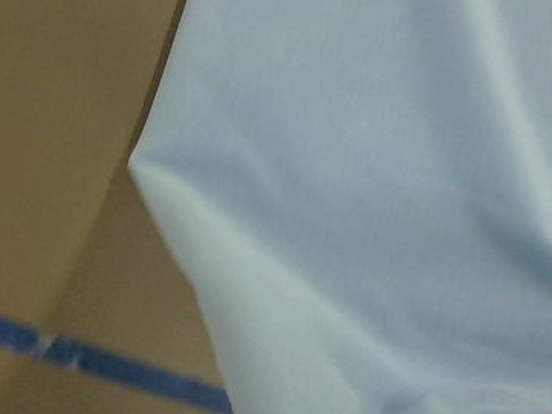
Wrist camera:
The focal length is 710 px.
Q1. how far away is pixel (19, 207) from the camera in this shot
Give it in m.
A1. 0.253 m

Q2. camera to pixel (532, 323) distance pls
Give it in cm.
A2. 30.8 cm

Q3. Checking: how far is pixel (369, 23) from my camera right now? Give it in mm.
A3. 270 mm

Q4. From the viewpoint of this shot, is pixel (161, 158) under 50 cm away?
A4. Yes

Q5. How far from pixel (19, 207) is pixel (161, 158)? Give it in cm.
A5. 5.4 cm

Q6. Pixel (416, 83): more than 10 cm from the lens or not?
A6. Yes

